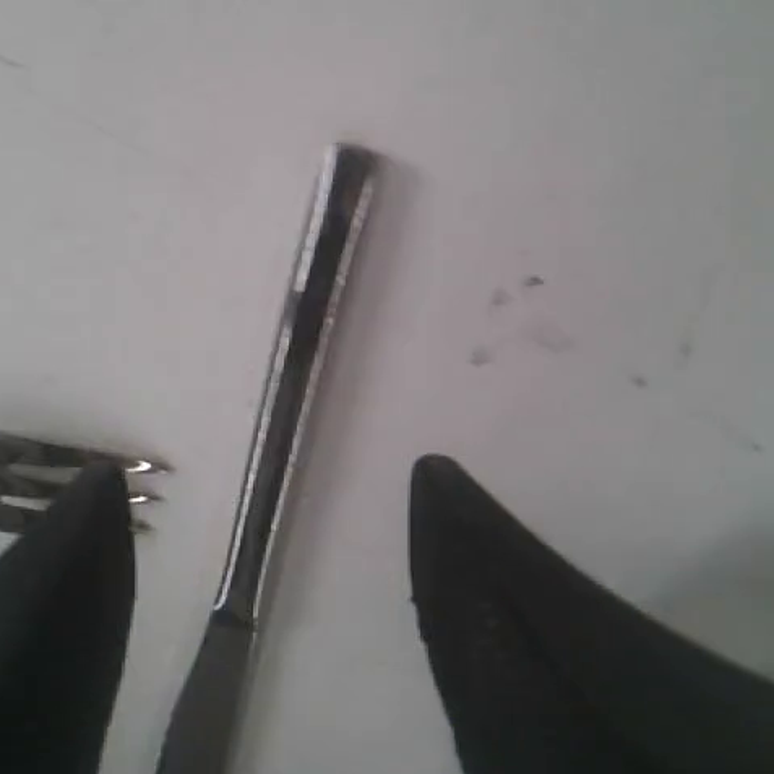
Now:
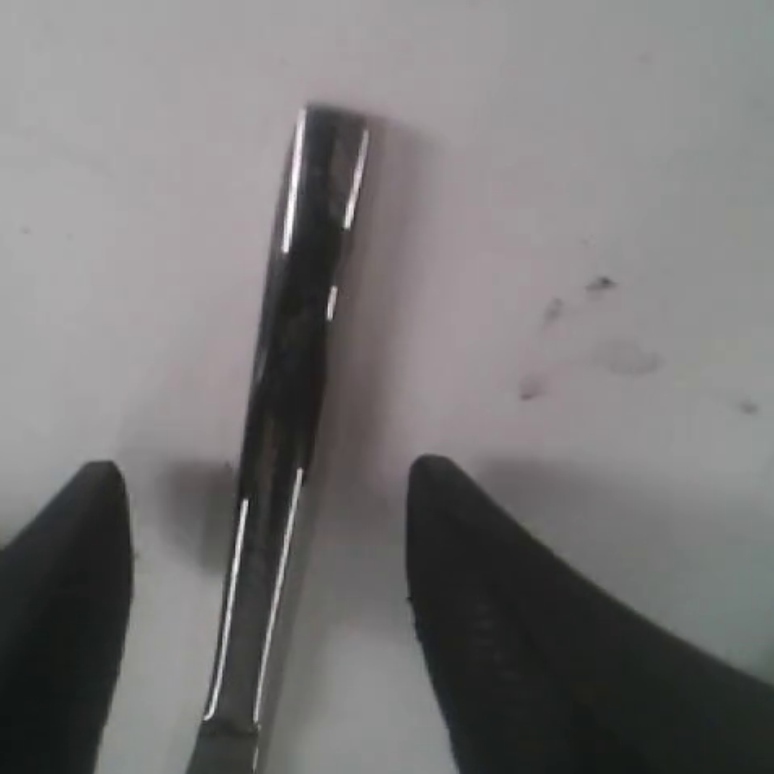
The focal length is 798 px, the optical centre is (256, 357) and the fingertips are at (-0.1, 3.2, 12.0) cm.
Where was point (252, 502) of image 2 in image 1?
[270, 439]
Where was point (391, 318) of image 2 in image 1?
[379, 299]
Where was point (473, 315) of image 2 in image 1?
[438, 299]
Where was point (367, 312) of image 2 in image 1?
[363, 298]
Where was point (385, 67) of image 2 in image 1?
[390, 116]
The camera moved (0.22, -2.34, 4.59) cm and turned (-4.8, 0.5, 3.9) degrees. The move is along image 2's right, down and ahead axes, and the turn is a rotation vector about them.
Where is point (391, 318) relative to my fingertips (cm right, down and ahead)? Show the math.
Same point in image 1: (379, 299)
Lens distortion: small
Without the rotation = (379, 299) rotated by (4.8, -0.5, -3.9) degrees = (367, 223)
Shift in y = 223 − 318 = -95 px
Pixels from centre = 223 − 357 = -134 px
Depth = (focal length × move down − pixels from centre × move ahead) / shift = (798 × (-2.34) − (-134) × 4.59) / (-95) = (-1867.32 − (-615.06)) / (-95) = -1252.26 / (-95) = 13.2 cm
Right of the camera = (x − centre x) × depth / focal length = (391 − 256) × 13.2 / 798 = 2.2 cm
Down from the camera = (y − centre y) × depth / focal length = (318 − 357) × 13.2 / 798 = -0.6 cm
From the fingertips = (right, down, depth) − fingertips = (2.2, -0.6, 13.2) − (-0.1, 3.2, 12.0) = (2.3, -3.8, 1.2) cm
Between the fingers? no
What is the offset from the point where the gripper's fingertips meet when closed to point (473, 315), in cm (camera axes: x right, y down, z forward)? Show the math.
Same point in image 1: (438, 299)
Lens distortion: small
Without the rotation = (438, 299) rotated by (4.8, -0.5, -3.9) degrees = (426, 219)
Shift in y = 219 − 315 = -96 px
Pixels from centre = 219 − 357 = -138 px
Depth = (focal length × move down − pixels from centre × move ahead) / shift = (798 × (-2.34) − (-138) × 4.59) / (-96) = (-1867.32 − (-633.42)) / (-96) = -1233.9 / (-96) = 12.9 cm
Right of the camera = (x − centre x) × depth / focal length = (473 − 256) × 12.9 / 798 = 3.5 cm
Down from the camera = (y − centre y) × depth / focal length = (315 − 357) × 12.9 / 798 = -0.7 cm
From the fingertips = (right, down, depth) − fingertips = (3.5, -0.7, 12.9) − (-0.1, 3.2, 12.0) = (3.6, -3.9, 0.9) cm
Between the fingers? no
